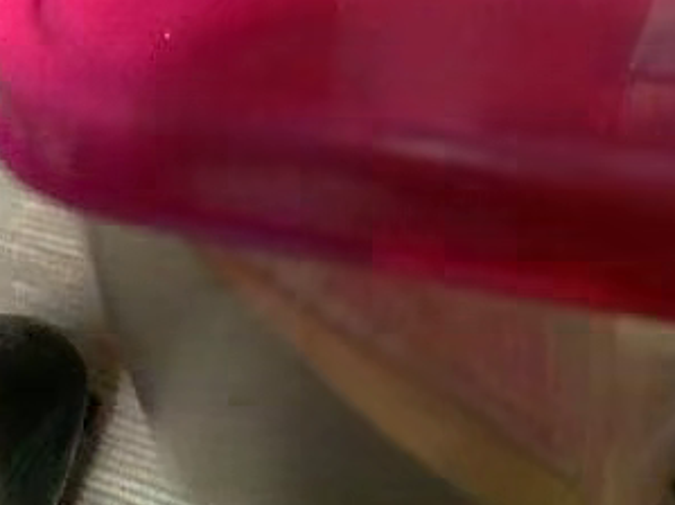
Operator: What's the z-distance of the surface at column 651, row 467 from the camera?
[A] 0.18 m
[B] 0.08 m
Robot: B
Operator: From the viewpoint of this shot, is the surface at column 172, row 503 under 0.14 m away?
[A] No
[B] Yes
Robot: B
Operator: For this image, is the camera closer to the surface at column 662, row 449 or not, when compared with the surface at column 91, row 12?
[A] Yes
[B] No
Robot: B
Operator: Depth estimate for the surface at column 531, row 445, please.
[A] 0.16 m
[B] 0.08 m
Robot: B
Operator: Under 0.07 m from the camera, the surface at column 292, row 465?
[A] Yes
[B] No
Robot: B
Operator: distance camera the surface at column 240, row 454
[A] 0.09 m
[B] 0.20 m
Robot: A
